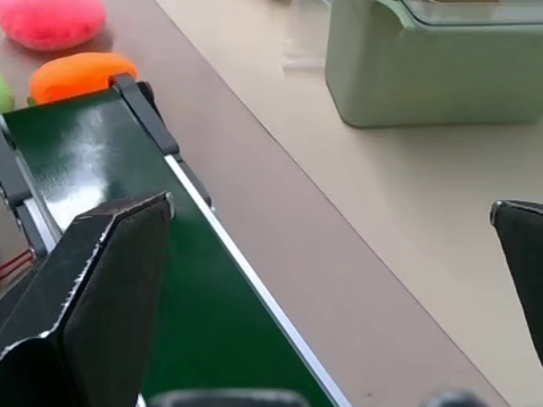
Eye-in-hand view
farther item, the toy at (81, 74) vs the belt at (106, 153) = The toy.
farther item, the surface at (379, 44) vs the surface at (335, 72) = The surface at (335, 72).
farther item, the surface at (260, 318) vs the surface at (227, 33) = The surface at (227, 33).
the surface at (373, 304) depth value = 38.5cm.
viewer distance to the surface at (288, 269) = 39.3cm.
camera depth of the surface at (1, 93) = 40.9cm.
